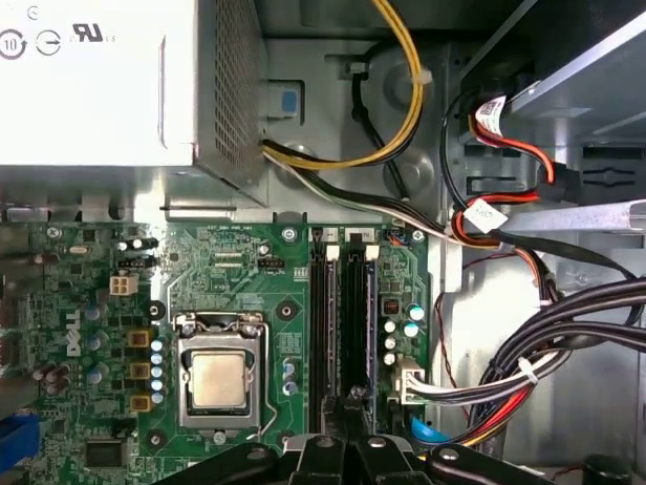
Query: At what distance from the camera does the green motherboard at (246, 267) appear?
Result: ~23.5 centimetres.
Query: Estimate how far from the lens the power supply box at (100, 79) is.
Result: ~9.1 centimetres.
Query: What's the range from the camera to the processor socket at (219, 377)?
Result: ~22.9 centimetres.
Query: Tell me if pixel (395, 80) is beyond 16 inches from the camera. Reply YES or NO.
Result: NO.
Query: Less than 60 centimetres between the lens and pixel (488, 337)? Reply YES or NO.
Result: YES.
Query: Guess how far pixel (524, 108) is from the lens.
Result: ~17.4 centimetres.
